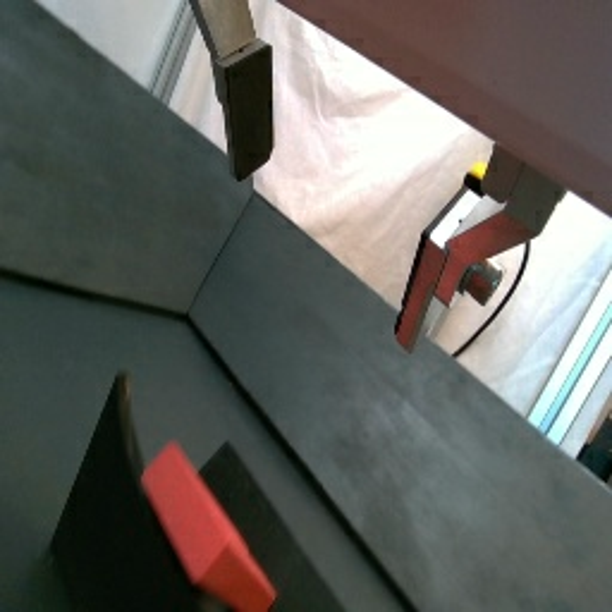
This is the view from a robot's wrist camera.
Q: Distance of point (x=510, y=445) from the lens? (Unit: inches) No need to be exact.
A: 15
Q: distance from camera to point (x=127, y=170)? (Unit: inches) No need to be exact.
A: 16
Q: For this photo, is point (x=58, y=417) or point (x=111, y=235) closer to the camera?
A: point (x=58, y=417)
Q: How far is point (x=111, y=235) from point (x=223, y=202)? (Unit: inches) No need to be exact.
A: 8
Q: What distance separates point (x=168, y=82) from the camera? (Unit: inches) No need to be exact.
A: 36
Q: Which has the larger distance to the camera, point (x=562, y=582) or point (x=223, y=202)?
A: point (x=223, y=202)
